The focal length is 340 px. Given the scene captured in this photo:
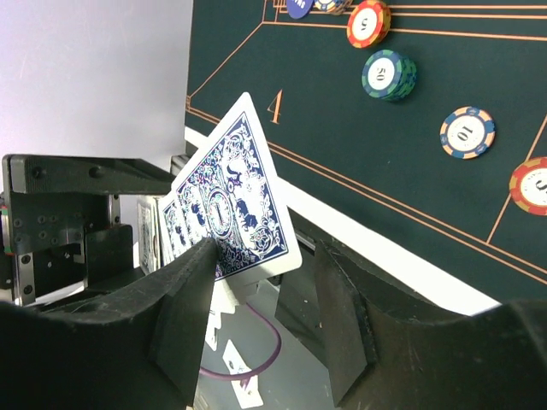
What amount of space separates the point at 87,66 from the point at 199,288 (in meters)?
0.59

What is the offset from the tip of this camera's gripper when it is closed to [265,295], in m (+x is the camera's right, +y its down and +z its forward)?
(-0.007, 0.125, 0.382)

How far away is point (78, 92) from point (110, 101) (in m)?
0.05

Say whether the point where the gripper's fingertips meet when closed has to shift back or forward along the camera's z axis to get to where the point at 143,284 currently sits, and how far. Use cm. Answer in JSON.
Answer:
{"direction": "back", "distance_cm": 5.8}

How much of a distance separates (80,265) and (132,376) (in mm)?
215

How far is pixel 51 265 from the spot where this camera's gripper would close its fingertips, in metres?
0.17

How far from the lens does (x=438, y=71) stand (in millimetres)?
282

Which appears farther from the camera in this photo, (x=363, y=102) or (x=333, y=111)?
(x=333, y=111)

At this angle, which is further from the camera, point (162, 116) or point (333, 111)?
point (162, 116)

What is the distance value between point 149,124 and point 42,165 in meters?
0.51

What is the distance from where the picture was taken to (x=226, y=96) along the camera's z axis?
0.54m

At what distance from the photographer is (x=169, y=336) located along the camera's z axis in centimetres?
8.0

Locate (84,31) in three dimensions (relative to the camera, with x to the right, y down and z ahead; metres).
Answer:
(-0.305, -0.281, 0.541)

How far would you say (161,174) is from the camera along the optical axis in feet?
0.84

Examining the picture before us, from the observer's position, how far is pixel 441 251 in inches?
11.83

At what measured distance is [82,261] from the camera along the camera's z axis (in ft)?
0.80

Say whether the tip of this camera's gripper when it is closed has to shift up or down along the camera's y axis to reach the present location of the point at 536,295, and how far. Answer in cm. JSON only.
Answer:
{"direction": "down", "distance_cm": 5.0}

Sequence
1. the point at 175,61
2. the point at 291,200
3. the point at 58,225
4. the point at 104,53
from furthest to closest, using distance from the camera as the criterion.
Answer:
1. the point at 175,61
2. the point at 104,53
3. the point at 291,200
4. the point at 58,225

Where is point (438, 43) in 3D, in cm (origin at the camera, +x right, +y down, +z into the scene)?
(14.0, -13.4, 28.0)

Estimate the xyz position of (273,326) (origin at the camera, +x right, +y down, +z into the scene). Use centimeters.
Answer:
(0.2, 18.6, 50.7)

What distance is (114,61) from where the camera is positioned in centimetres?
58.5

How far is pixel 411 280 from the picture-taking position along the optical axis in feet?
1.08

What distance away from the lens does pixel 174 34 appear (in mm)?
627

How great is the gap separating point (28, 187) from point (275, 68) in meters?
0.33

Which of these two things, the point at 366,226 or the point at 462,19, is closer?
the point at 462,19

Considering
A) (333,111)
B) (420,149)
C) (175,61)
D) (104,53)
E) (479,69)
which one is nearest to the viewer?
(479,69)

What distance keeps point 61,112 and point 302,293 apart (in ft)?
1.64
